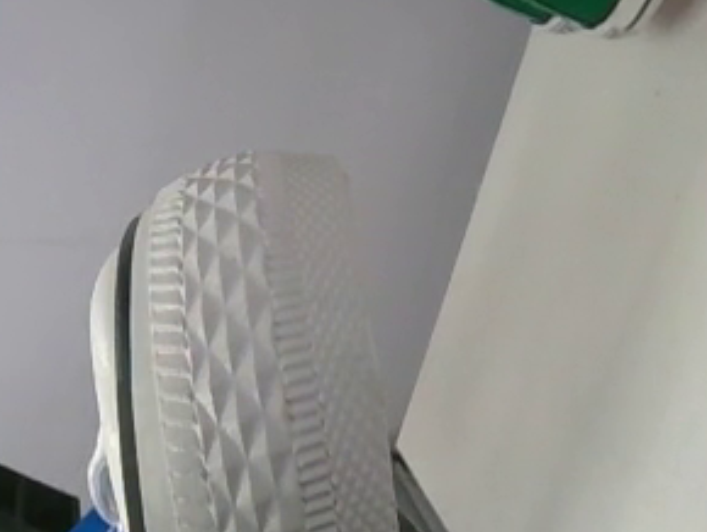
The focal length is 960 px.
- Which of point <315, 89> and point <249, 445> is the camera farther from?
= point <315, 89>
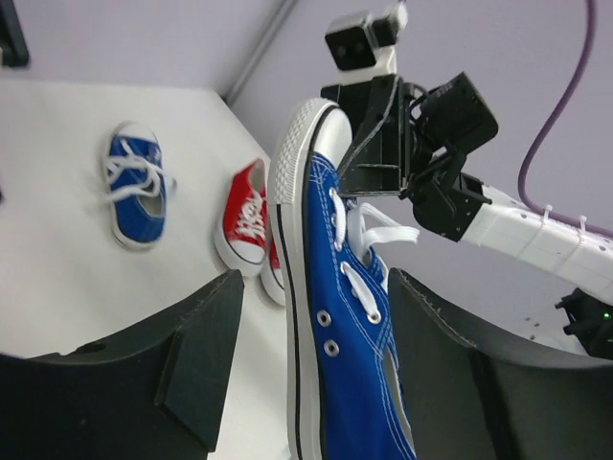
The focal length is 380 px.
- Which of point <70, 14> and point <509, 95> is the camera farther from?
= point <509, 95>
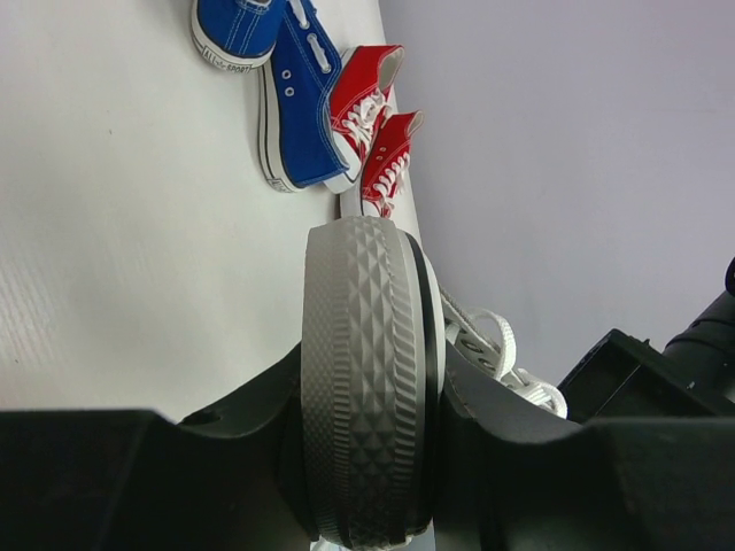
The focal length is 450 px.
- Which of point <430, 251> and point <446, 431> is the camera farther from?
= point <430, 251>
